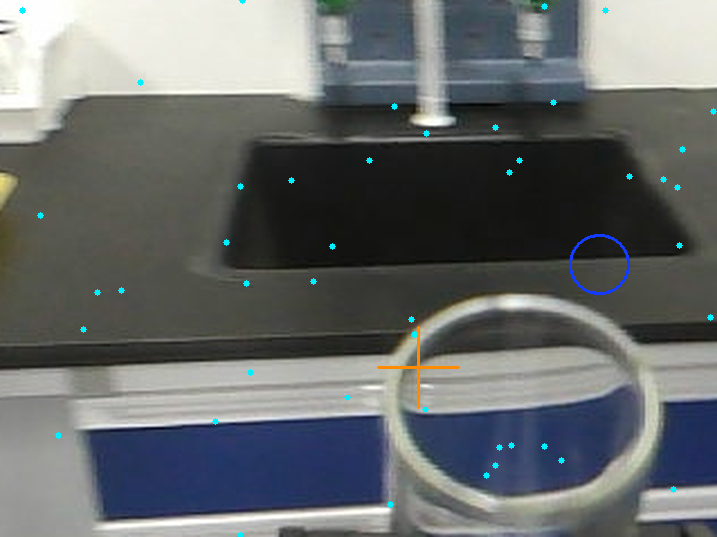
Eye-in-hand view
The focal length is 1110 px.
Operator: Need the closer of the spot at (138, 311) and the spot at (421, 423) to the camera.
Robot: the spot at (421, 423)
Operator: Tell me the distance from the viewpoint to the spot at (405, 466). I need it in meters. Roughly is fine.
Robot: 0.09 m
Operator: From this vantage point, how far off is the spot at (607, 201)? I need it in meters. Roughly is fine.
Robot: 1.46 m
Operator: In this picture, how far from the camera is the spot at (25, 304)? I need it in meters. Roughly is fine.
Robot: 1.07 m
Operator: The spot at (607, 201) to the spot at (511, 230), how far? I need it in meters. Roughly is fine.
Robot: 0.14 m
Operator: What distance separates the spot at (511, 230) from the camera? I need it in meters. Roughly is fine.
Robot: 1.50 m
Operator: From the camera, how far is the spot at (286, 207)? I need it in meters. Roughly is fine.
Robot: 1.49 m
